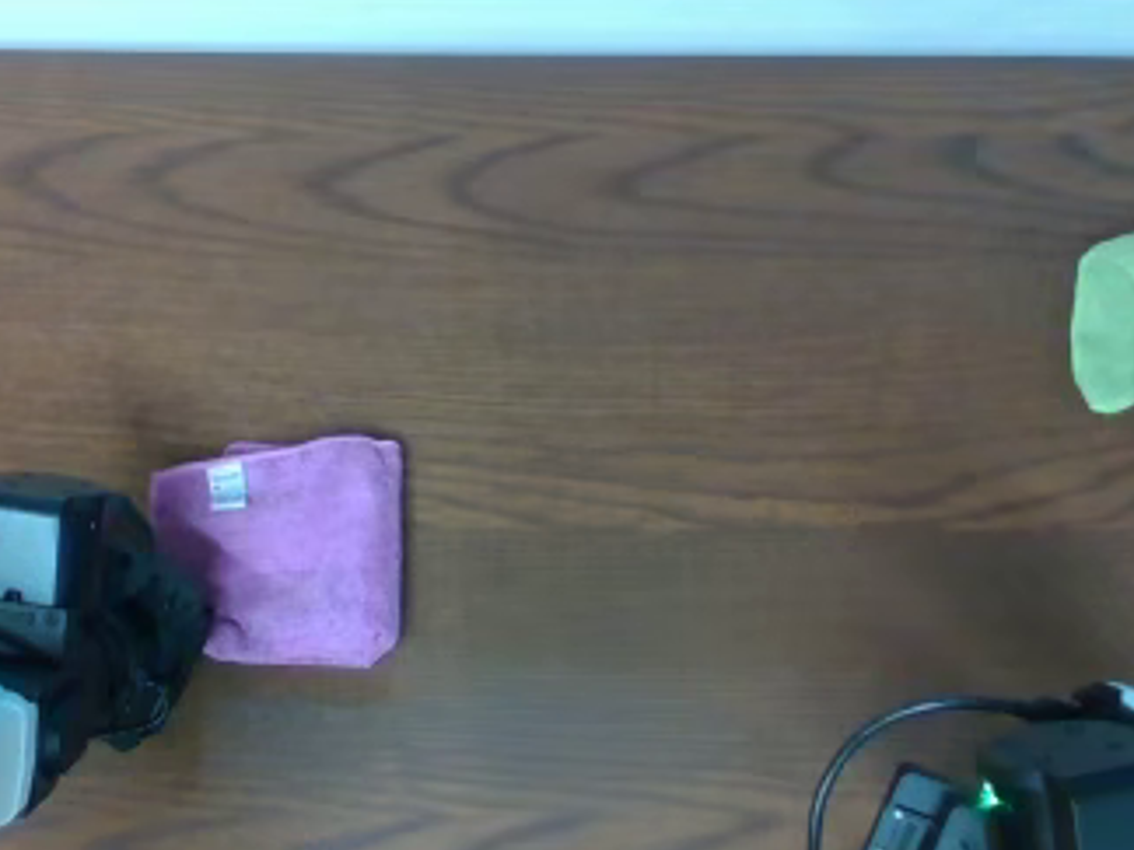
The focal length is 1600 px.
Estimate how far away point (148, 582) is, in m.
0.840
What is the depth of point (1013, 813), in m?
0.564
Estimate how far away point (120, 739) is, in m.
0.864
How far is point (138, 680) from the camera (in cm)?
82.2
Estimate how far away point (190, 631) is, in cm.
83.7
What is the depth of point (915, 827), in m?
0.693
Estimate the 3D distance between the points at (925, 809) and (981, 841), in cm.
2.9
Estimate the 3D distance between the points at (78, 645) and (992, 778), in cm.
42.5
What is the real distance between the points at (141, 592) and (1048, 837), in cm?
47.2
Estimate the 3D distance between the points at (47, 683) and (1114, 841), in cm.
42.2
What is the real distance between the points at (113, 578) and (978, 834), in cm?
44.8
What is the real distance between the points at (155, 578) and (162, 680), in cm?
5.4
